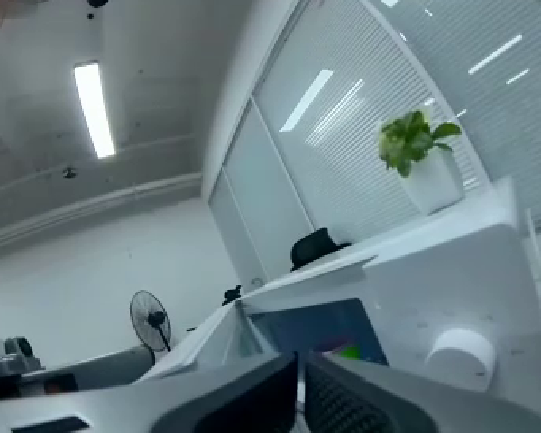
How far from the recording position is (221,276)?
11.405 ft

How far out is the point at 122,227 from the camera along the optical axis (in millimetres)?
3415

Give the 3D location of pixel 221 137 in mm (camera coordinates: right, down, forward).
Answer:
(-547, -867, 2583)

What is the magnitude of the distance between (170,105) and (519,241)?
3.804 m

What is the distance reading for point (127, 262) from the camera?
10.736 feet

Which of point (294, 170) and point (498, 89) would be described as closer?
point (498, 89)

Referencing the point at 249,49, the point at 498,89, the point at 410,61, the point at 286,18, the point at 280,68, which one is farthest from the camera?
the point at 249,49

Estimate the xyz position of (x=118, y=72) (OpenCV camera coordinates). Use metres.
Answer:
(-1.779, -1.654, 2.372)

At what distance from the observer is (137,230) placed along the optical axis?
345.0cm

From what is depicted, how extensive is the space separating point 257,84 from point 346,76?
2.911 ft

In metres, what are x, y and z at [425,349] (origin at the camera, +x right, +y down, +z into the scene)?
(0.096, 0.084, 0.117)

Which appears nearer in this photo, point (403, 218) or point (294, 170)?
point (403, 218)

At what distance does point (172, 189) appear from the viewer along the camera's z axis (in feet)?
11.703

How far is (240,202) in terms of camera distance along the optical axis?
2623 mm

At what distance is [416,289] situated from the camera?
0.118 meters

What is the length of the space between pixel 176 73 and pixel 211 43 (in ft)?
2.362

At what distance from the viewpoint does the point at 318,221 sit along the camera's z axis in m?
1.568

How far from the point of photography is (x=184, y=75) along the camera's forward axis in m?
2.810

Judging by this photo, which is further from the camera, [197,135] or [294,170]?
[197,135]

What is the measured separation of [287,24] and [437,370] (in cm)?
178.0

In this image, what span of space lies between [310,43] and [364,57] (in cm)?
41.7

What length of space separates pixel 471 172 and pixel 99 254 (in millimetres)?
4197

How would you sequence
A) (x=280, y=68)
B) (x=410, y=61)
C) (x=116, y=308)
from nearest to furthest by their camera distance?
(x=410, y=61) → (x=280, y=68) → (x=116, y=308)
